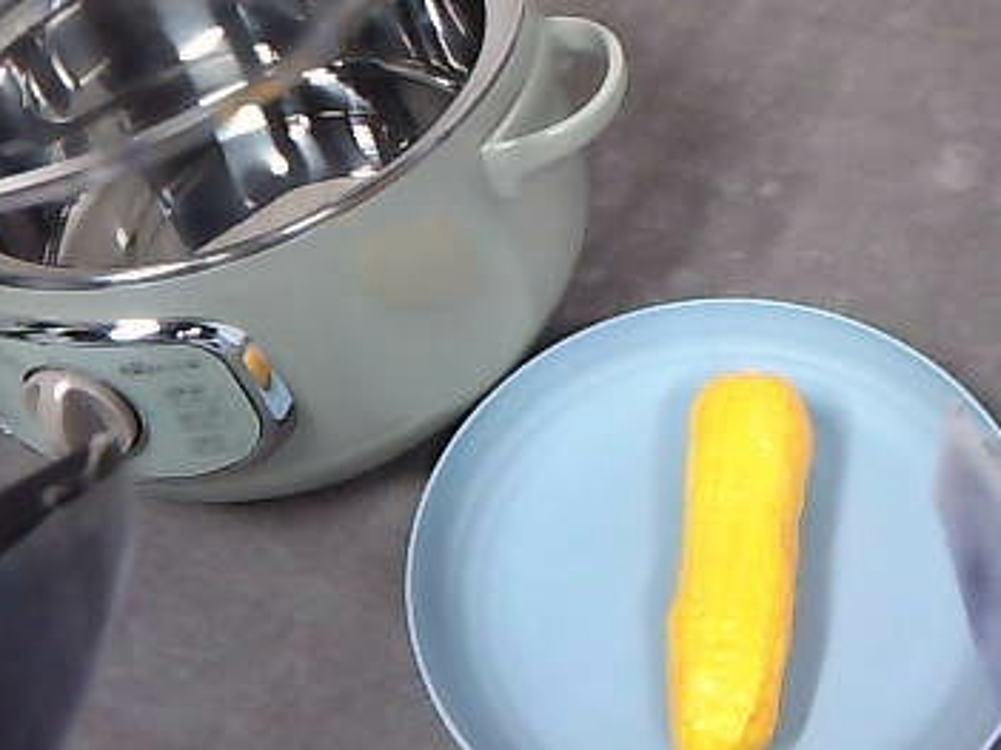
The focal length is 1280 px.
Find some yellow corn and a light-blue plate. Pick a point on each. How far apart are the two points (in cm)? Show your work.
Yellow corn: at (745, 429), depth: about 41.1 cm
Light-blue plate: at (543, 548), depth: about 43.5 cm
Offset in the image plane: about 7.9 cm
Depth offset = 43.5 - 41.1 = 2.4 cm
Total distance = sqrt(offset in the image plane^2 + depth offset^2) = sqrt(7.9^2 + 2.4^2) = 8.3 cm
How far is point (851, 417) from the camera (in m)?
0.45
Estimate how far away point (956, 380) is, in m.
0.43
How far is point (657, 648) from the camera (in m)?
0.40
